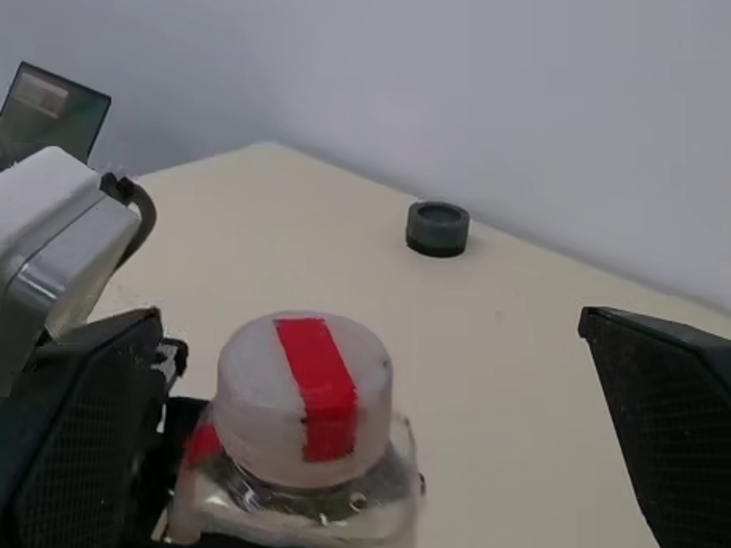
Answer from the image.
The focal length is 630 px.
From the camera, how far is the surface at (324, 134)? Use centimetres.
84.5 centimetres

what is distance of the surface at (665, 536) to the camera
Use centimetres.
8.3 centimetres

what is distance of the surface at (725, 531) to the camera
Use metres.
0.072 metres

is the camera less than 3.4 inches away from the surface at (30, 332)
no

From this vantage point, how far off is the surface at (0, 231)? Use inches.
4.3 inches

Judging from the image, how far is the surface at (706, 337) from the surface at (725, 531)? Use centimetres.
2.5 centimetres

